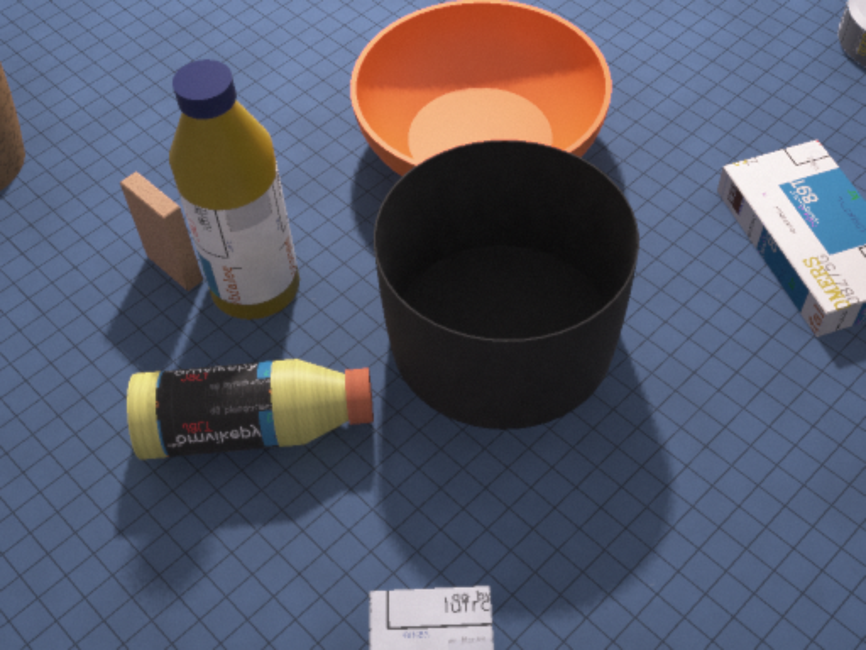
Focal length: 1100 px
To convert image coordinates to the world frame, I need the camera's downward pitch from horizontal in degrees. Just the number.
54
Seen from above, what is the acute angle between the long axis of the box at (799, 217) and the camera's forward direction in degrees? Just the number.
17
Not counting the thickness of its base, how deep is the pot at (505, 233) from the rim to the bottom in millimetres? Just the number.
88
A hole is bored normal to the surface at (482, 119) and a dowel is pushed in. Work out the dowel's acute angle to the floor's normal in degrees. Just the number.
0
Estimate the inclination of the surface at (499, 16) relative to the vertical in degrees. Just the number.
10
